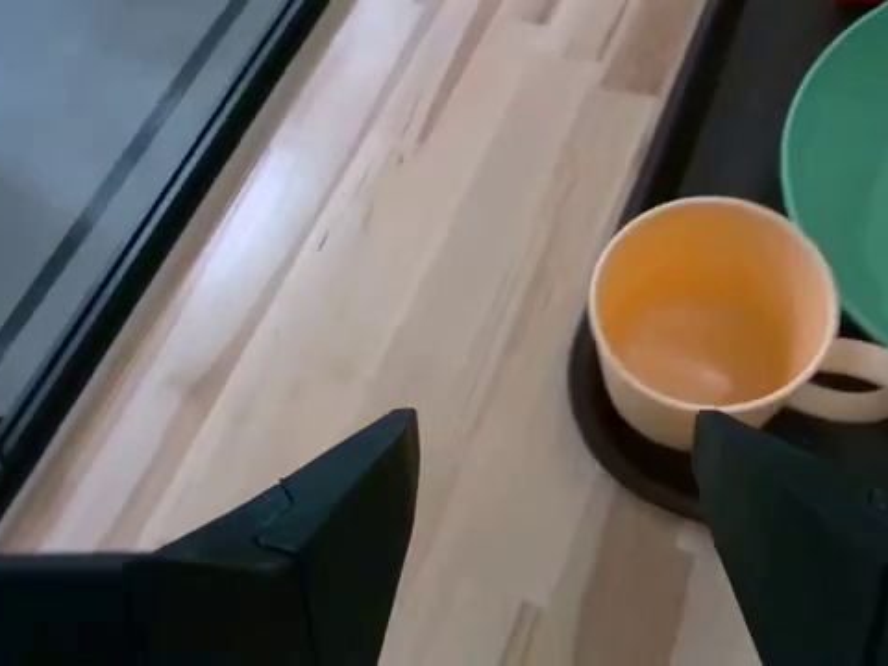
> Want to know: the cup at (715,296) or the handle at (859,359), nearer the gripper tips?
handle
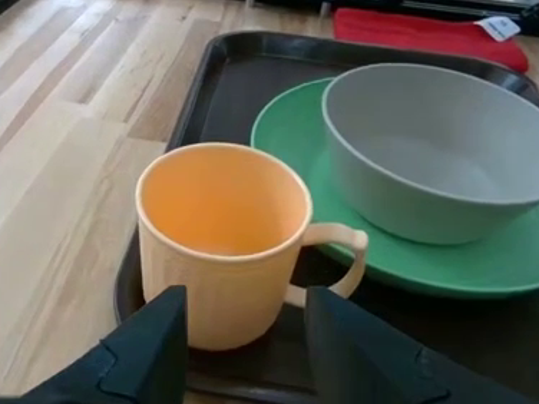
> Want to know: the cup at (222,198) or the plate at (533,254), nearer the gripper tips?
cup
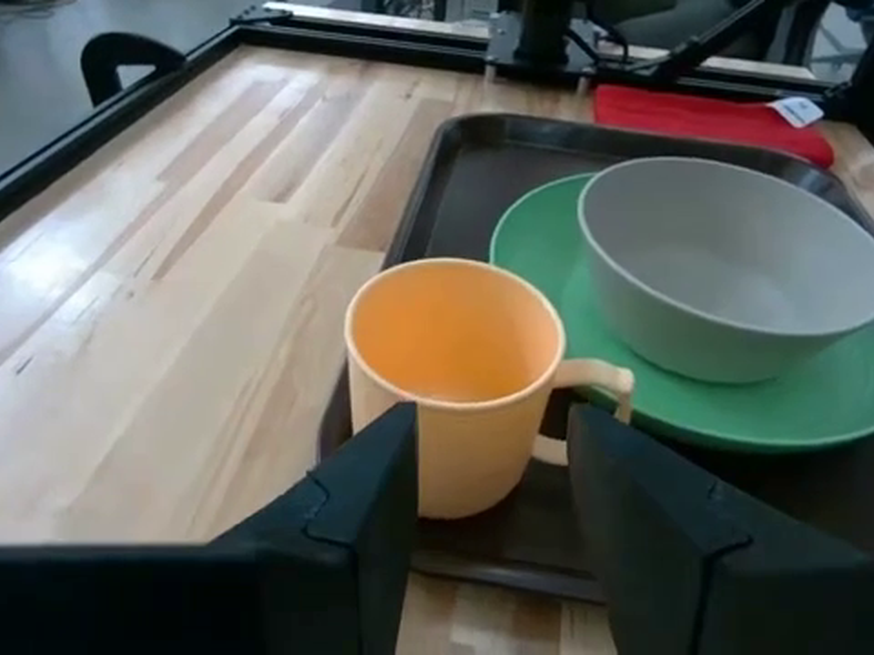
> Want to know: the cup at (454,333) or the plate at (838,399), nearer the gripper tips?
cup
